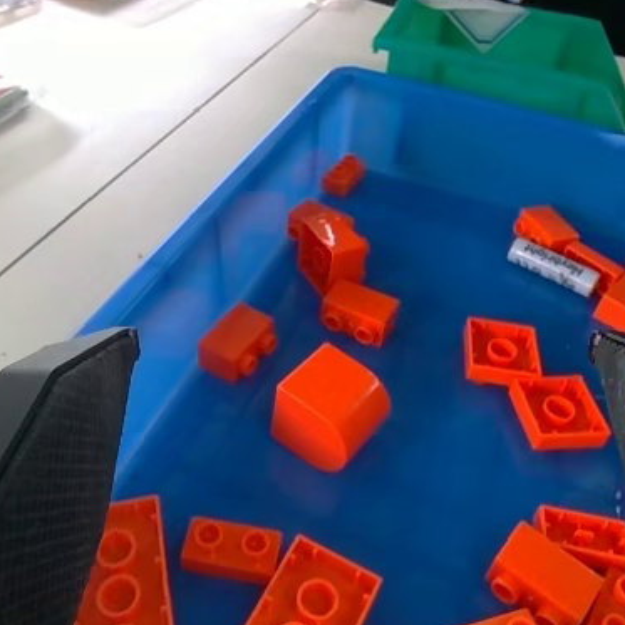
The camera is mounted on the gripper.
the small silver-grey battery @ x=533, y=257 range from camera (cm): 33.1
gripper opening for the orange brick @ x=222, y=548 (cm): 1.6
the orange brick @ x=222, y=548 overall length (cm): 3.0
